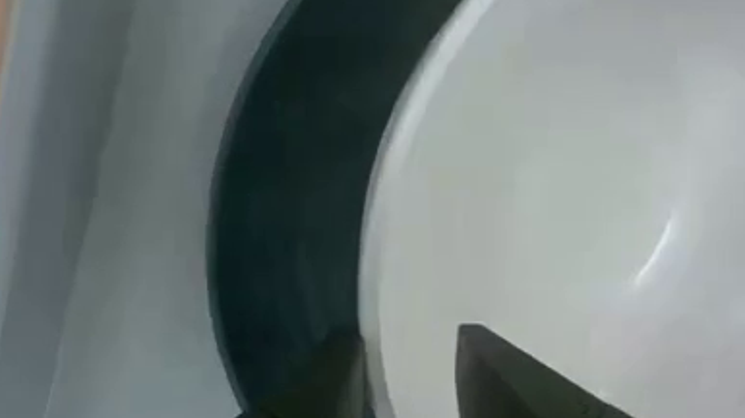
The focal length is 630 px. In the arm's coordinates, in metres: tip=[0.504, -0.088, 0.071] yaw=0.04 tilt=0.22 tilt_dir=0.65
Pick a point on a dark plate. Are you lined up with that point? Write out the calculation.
Dark plate: pixel (262, 262)
Where the gripper would land: (402, 333)
Error right in the image ≈ -0.023 m
Error up in the image ≈ 0.000 m
Image right, in the arm's axes = (cos(yaw), sin(yaw)) = (cos(0.04), sin(0.04)) = (0.999, 0.040)
Image up, in the arm's axes = (-sin(yaw), cos(yaw)) = (-0.040, 0.999)
Move = error right * image right + error up * image up = -0.023 * (0.999, 0.040) + 0.000 * (-0.040, 0.999) = (-0.023, -0.001) m
Target = tip + move = (0.504, -0.088) + (-0.023, -0.001) = (0.481, -0.089) m
Length of the move = sqrt((-0.023)^2 + (-0.001)^2) = 0.023 m
Lined up (within 0.02 m)? 0.023 >= 0.02, so no
